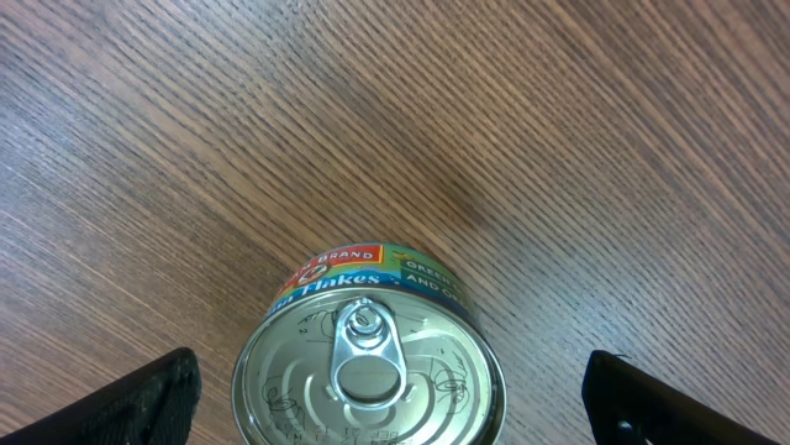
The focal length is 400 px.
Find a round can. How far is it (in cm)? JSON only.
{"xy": [368, 368], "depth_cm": 10.7}
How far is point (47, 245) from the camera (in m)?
0.132
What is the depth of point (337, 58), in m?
0.113
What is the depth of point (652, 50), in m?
0.111
